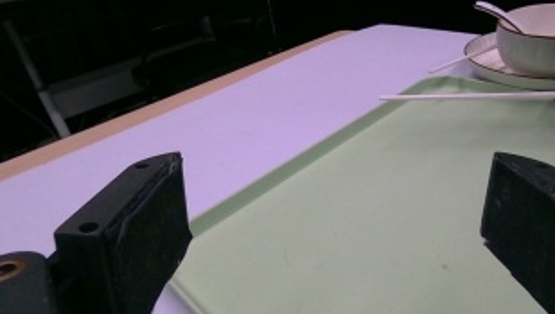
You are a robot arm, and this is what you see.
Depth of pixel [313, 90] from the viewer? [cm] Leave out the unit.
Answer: 49.6
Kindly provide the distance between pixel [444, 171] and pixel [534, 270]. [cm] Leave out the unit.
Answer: 23.8
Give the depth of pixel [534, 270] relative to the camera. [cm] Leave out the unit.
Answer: 8.2
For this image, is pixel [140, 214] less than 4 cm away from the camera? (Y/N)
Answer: N.
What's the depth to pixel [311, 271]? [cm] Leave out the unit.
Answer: 24.1
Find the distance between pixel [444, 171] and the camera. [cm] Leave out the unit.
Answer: 30.7
